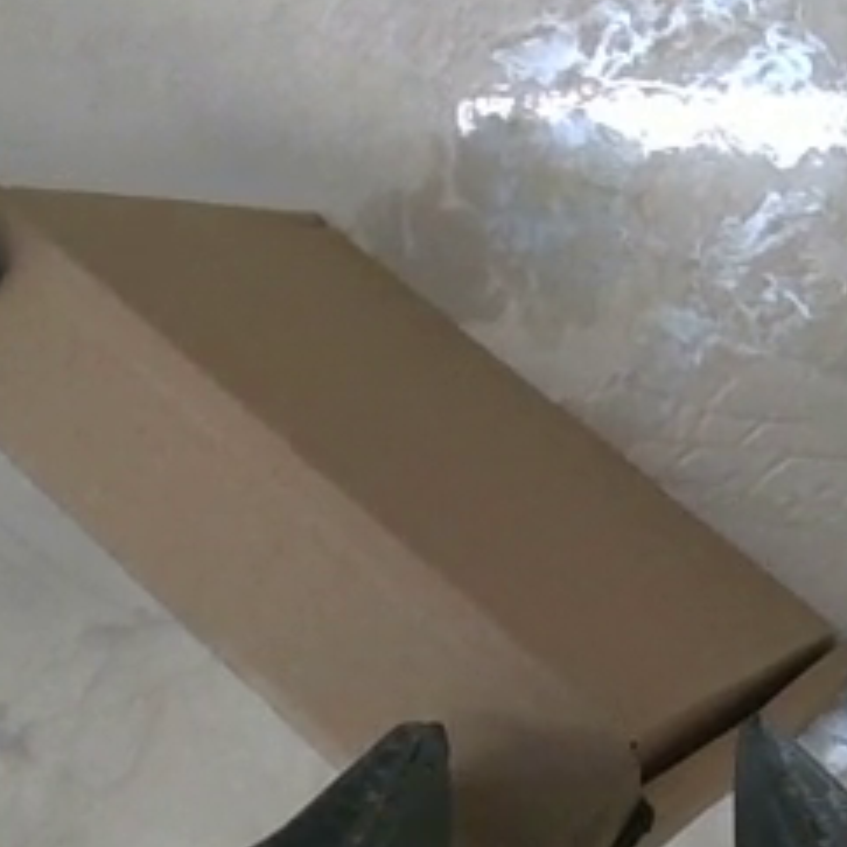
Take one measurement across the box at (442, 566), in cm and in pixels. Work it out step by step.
Actual span ≈ 12.9 cm
Endpoints: (39, 189), (699, 806)
Span in the image = √((699 − 39)² + (806 − 189)²) = 903 px
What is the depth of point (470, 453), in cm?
20.5
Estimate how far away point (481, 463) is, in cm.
20.3
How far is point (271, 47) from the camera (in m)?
0.263
